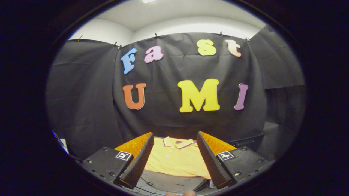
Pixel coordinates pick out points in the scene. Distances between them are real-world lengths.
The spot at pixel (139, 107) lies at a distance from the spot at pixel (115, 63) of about 738 millimeters.
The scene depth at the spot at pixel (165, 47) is 758 millimeters.
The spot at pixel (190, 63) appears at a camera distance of 739 millimeters.
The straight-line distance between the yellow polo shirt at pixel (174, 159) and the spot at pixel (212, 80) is 734 millimeters.
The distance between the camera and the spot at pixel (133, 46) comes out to 811 millimeters.
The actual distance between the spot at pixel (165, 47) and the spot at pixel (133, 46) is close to 471 millimeters.
